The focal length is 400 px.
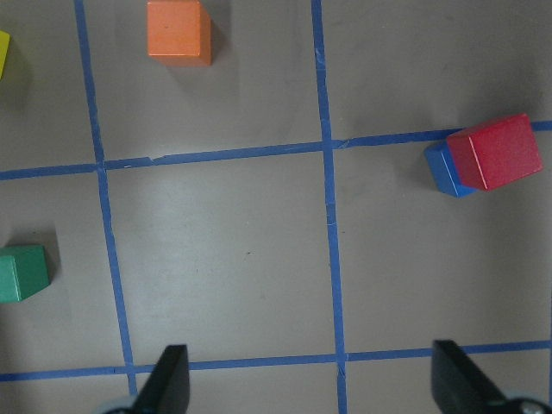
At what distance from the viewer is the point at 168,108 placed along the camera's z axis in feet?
1.366

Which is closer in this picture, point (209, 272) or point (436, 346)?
point (436, 346)

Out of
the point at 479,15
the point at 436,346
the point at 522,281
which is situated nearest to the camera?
the point at 436,346

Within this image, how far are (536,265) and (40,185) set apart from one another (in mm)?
543

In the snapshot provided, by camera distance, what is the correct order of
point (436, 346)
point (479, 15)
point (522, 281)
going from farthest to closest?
1. point (522, 281)
2. point (479, 15)
3. point (436, 346)

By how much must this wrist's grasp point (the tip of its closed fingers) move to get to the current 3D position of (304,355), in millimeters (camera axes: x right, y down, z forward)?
(19, 109, 292)

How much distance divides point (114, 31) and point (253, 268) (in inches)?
11.22

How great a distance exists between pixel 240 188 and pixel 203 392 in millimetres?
241

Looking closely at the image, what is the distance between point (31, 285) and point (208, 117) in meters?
0.256

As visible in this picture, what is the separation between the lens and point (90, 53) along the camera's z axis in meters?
0.411

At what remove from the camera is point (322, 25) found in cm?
39.7

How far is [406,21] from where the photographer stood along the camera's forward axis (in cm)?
39.3

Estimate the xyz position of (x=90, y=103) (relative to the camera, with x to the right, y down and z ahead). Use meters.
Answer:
(-0.196, -0.111, 0.419)

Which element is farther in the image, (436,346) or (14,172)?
(14,172)

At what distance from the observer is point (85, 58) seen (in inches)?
16.25

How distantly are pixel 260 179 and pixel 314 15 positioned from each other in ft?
0.562

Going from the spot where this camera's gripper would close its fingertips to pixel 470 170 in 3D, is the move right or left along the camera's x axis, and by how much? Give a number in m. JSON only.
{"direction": "right", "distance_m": 0.150}

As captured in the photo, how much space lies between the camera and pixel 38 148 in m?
0.431

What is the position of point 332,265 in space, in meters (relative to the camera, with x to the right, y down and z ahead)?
(0.060, 0.062, 0.434)

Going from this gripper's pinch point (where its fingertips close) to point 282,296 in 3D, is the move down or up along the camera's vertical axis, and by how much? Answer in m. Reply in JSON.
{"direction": "down", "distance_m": 0.039}

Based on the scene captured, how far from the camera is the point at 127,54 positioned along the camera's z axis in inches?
16.14

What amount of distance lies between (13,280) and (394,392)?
424mm

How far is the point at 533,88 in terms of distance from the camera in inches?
15.66

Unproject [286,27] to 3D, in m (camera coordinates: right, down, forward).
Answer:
(0.010, -0.181, 0.398)

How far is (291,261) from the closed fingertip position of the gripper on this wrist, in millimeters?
275

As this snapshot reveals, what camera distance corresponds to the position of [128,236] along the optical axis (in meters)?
0.439

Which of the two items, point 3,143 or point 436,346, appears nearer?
point 436,346
